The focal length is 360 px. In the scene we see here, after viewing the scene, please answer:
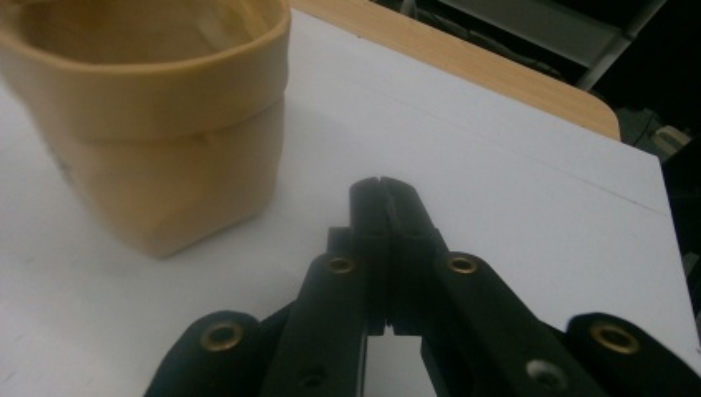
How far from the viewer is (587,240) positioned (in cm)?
16.8

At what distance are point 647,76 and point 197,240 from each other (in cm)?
189.8

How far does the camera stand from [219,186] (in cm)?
10.3

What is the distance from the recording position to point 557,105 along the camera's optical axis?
0.900 ft

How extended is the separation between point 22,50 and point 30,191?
0.287ft

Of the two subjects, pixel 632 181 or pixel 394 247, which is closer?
pixel 394 247

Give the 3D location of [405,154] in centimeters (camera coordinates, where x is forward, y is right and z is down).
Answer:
(18.0, 2.8, -2.2)

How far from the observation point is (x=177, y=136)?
0.266ft

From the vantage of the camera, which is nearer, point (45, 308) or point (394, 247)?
point (394, 247)

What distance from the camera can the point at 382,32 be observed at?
283mm

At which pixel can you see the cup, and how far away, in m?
[157, 124], 0.076 m

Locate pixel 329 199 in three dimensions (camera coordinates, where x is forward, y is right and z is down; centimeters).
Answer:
(15.3, -0.9, 0.1)

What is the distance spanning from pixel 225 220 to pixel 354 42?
161 mm

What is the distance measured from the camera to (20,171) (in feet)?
0.430

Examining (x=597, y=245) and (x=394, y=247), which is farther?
(x=597, y=245)

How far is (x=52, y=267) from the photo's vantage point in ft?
0.373

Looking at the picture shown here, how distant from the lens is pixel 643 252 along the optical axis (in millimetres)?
171

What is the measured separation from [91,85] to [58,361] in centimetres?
8.2
